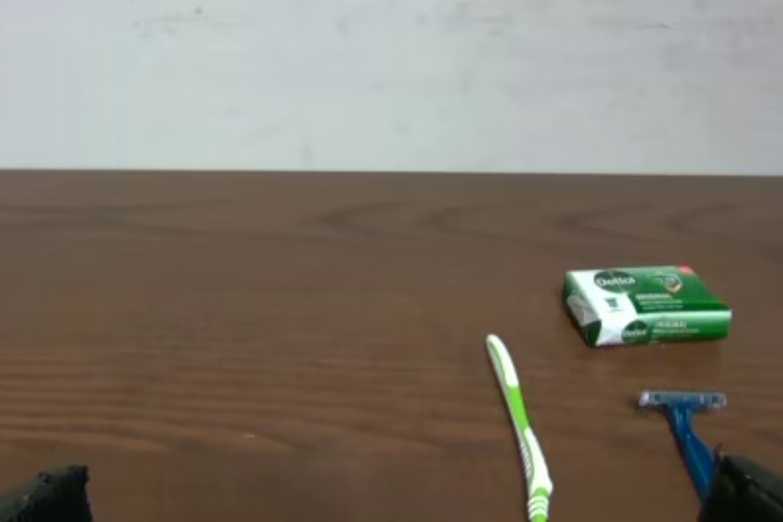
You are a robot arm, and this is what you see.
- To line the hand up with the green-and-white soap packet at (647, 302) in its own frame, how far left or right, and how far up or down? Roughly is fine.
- 16 centimeters to the right, 12 centimeters down
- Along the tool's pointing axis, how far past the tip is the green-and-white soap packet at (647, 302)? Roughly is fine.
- 27 centimeters
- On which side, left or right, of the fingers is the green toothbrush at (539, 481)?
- right
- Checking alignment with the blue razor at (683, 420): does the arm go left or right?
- right
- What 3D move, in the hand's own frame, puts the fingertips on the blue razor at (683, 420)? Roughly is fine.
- 15 centimeters to the right, 15 centimeters down, 19 centimeters forward
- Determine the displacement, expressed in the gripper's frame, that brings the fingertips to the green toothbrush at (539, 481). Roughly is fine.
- 7 centimeters to the right, 15 centimeters down, 15 centimeters forward
